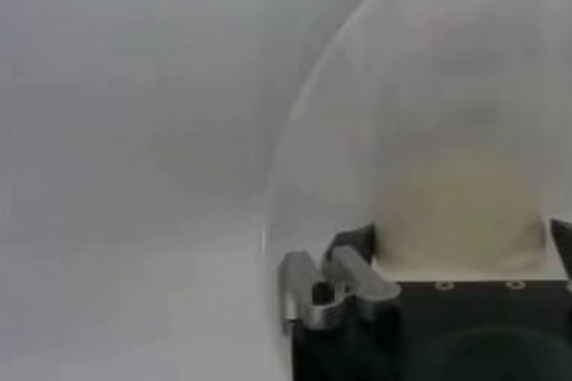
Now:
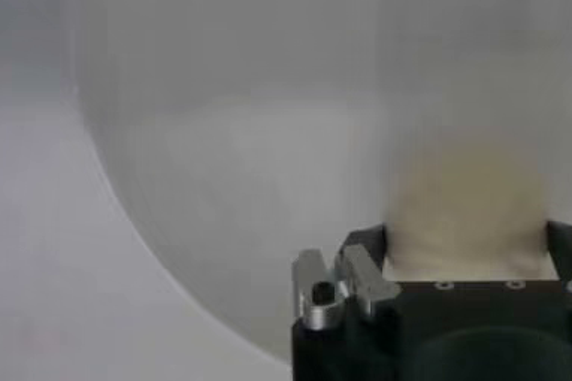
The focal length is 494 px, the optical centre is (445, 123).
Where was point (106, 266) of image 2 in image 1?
out of view
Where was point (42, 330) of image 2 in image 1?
out of view
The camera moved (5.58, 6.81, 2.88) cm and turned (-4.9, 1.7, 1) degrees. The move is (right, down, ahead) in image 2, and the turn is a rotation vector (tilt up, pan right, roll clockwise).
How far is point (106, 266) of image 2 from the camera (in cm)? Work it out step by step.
Match in image 1: out of view, so can't triangulate
Estimated depth ≈ 21.8 cm
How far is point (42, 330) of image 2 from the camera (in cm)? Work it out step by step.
Match in image 1: out of view, so can't triangulate
Estimated depth ≈ 21.7 cm
